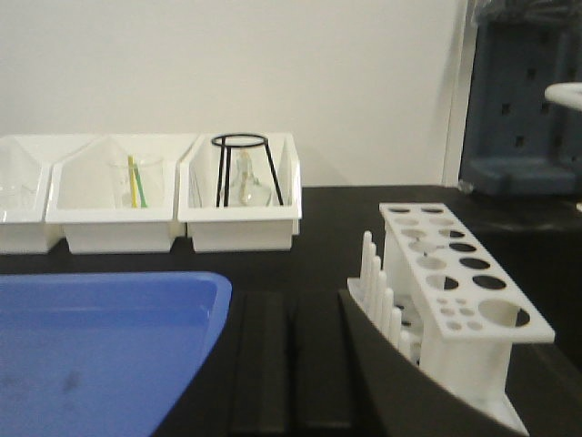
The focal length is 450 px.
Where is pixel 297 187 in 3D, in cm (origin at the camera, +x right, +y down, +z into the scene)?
(1.1, -2.3, 57.5)

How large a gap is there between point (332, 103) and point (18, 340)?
591 mm

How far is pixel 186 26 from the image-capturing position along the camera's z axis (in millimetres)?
753

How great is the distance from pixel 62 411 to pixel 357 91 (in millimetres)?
650

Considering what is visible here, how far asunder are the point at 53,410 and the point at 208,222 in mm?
267

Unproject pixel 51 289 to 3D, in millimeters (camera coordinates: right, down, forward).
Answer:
(-246, 87, 469)

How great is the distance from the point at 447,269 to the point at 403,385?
300 millimetres

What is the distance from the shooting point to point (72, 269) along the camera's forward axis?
563 mm

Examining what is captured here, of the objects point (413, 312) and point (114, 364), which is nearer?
point (114, 364)

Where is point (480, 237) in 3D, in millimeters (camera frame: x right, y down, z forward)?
(281, 48, 664)

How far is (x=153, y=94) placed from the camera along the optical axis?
2.594 ft

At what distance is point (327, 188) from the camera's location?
849 mm

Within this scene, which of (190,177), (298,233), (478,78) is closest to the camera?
(190,177)

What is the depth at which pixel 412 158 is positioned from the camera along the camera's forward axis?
2.784ft

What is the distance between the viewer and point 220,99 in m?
0.798

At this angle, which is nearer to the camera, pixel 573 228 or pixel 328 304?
pixel 328 304

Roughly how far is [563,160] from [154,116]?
2.430 feet

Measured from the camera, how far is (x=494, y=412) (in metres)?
0.337

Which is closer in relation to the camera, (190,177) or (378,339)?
(378,339)

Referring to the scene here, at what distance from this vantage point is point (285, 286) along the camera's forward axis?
1.694ft

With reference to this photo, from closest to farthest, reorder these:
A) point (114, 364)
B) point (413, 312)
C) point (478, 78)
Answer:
point (114, 364) → point (413, 312) → point (478, 78)

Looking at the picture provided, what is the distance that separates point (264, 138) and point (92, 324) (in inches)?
13.20

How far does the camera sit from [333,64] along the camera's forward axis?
78.2cm
